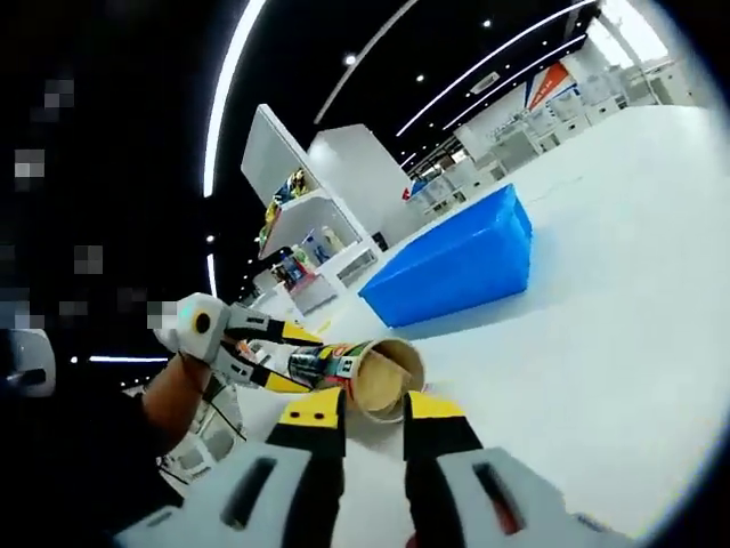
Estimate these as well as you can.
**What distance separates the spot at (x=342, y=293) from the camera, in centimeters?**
Close to 114.2 cm.

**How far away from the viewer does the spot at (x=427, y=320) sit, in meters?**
It's 0.306 m away.

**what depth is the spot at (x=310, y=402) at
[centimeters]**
Roughly 8.7 cm from the viewpoint.

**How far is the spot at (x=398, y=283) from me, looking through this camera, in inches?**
About 11.4 in from the camera.

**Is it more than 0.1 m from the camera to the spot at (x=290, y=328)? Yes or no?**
yes

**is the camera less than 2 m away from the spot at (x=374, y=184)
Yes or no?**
no

